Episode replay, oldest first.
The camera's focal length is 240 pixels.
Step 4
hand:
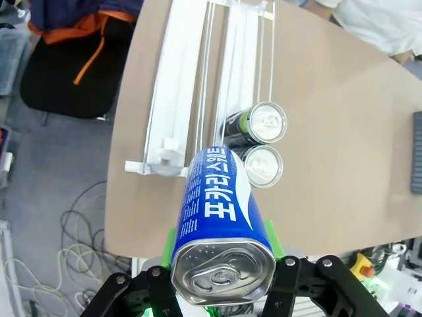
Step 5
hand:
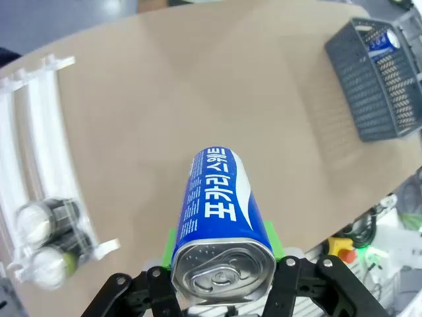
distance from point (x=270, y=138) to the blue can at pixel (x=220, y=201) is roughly 36.1 centimeters
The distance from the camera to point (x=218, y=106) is 44.3 centimeters.
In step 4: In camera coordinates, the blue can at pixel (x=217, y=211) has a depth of 11.8 centimeters.
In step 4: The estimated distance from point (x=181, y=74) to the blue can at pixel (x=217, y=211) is 35.3 centimeters.
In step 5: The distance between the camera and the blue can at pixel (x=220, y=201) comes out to 12.8 centimeters.
